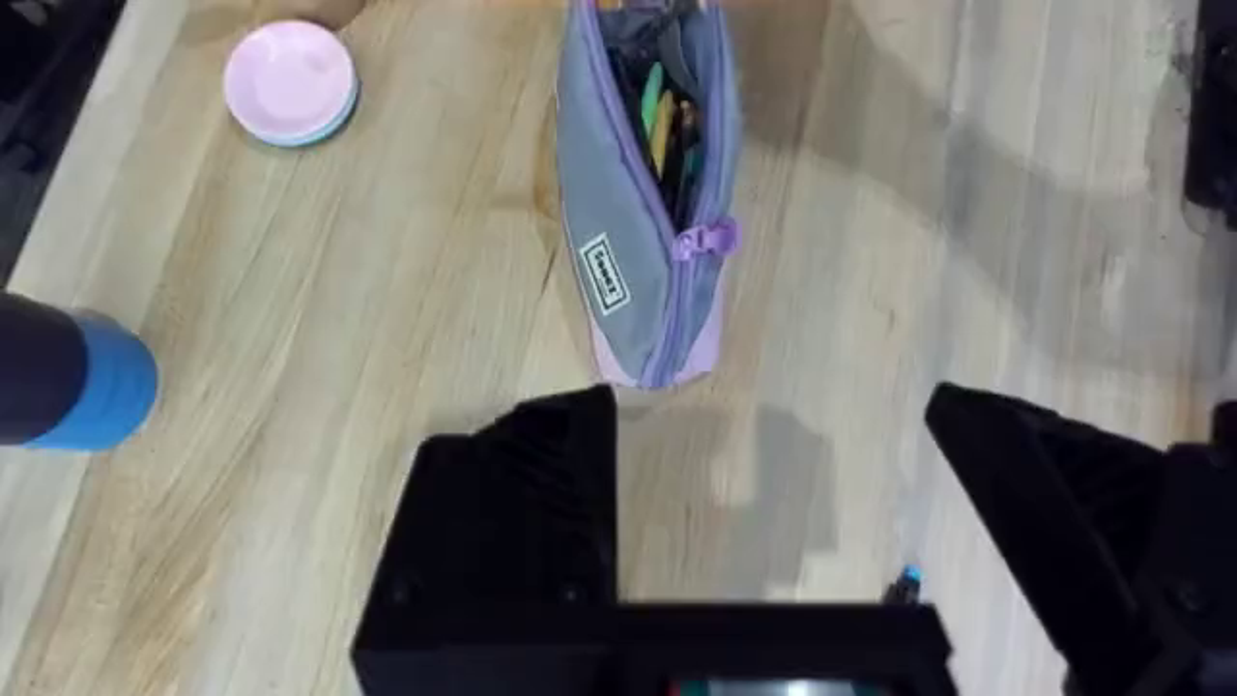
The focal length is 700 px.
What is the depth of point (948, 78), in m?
0.46
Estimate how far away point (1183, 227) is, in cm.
44.5
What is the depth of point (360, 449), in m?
0.41
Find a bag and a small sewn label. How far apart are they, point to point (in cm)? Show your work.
Bag: pixel (646, 260), depth ≈ 34.4 cm
Small sewn label: pixel (611, 290), depth ≈ 36.0 cm
Gap in the image plane ≈ 2.2 cm
Depth gap = 36.0 - 34.4 = 1.6 cm
Straight-line distance = √(gap in the image plane² + depth gap²) = √(2.2² + 1.6²) = 2.7 cm
